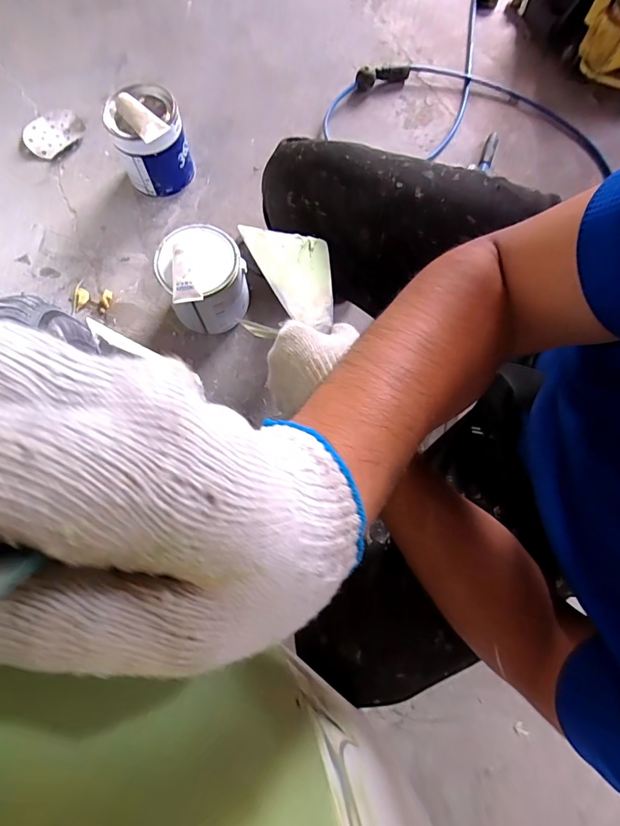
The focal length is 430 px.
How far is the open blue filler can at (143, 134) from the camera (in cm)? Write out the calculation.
Endpoints: (127, 86), (178, 193)
Actual size ≈ 25.4 cm
Size in the image = √((178 − 127)² + (193 − 86)²) = 119 px
Distance = focal length × actual size ÷ size in the image = 430 × 25.4 ÷ 119 = 91.8 cm
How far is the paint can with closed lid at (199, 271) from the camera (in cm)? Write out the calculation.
Endpoints: (201, 224), (201, 333)
Actual size ≈ 21.0 cm
Size in the image = 333 − 224 = 109 px
Distance = focal length × actual size ÷ size in the image = 430 × 21.0 ÷ 109 = 82.8 cm
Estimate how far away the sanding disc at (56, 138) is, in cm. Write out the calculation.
Endpoints: (28, 150), (77, 115)
Actual size ≈ 14.6 cm
Size in the image = √((77 − 28)² + (150 − 115)²) = 60 px
Distance = focal length × actual size ÷ size in the image = 430 × 14.6 ÷ 60 = 104.6 cm
